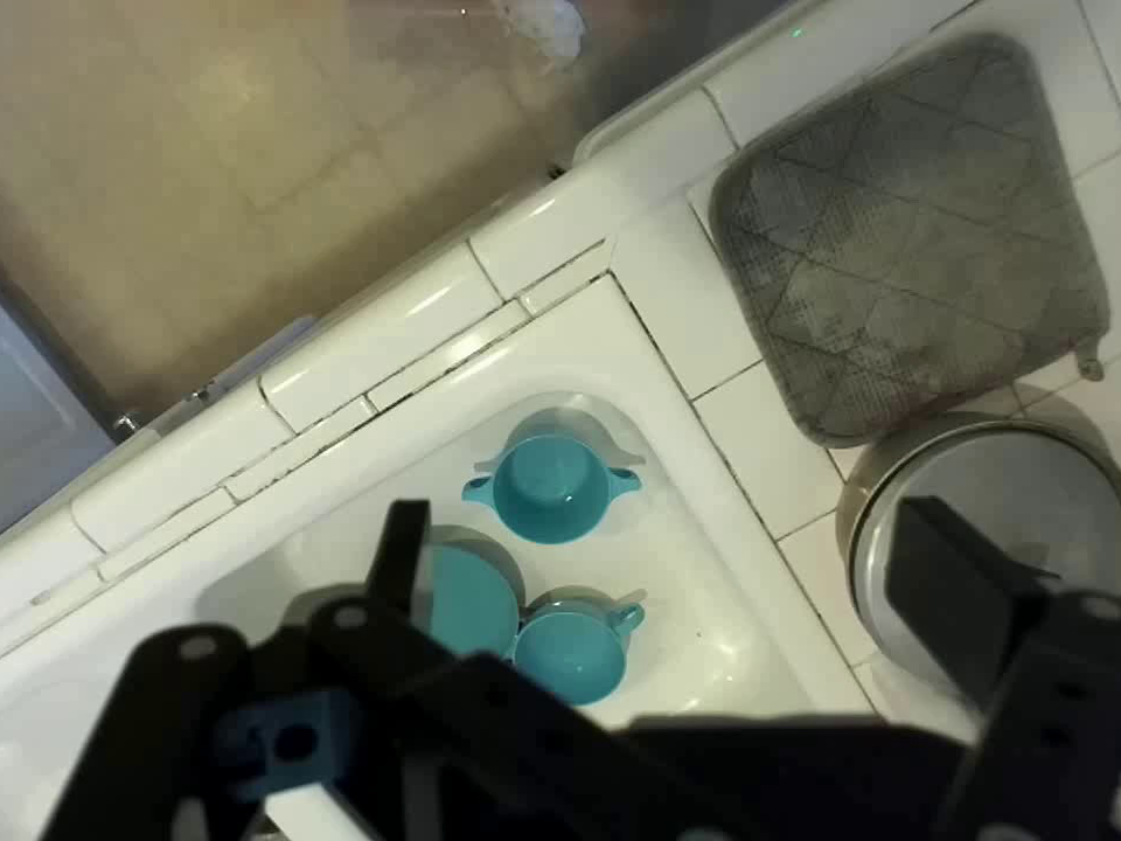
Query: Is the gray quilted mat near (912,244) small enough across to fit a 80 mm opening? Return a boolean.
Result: false
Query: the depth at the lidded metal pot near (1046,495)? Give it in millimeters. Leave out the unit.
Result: 473
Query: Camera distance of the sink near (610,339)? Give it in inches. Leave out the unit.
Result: 20.5
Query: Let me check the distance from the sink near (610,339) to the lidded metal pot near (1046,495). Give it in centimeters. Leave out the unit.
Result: 25.7
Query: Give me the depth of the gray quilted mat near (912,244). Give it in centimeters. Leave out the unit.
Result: 48.9
